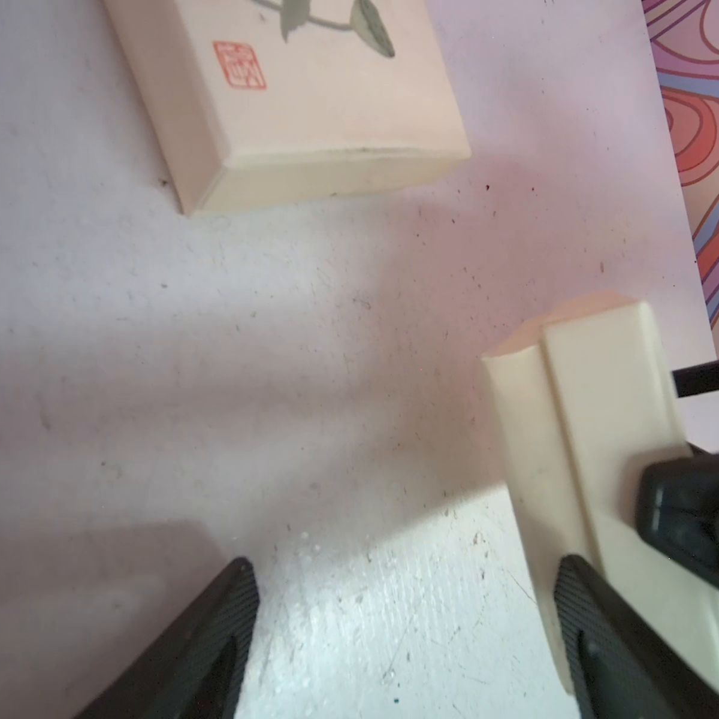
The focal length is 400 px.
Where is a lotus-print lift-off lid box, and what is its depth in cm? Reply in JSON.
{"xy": [301, 98], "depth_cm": 9.1}
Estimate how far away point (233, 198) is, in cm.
9.5
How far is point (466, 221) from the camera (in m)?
0.19
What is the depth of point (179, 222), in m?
0.10
